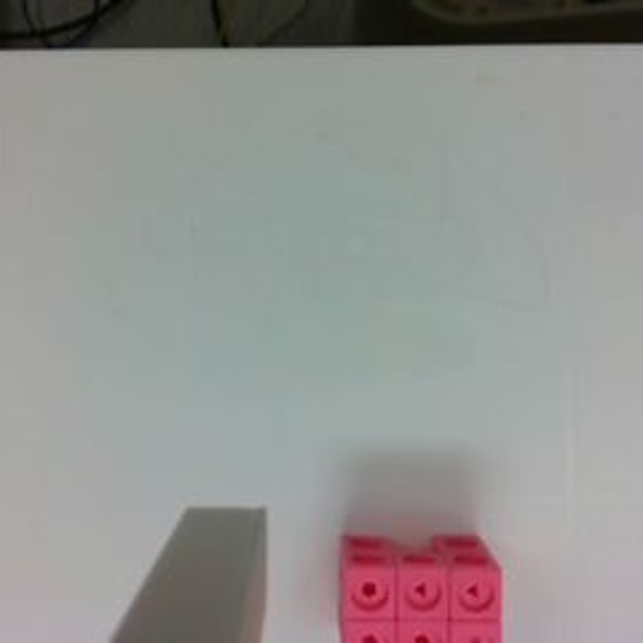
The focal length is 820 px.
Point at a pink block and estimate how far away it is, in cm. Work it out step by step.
Pixel: (472, 569)
Opposite edges: (448, 580), (499, 575)
Apparent size = sqrt((499 - 448)**2 + (580 - 575)**2) = 51 px
True size ~ 1.9 cm
Depth = focal length * true size / apparent size = 820 * 1.9 / 51 = 30.5 cm
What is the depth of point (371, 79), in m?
0.339
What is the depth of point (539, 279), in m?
0.342
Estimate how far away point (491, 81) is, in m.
0.339
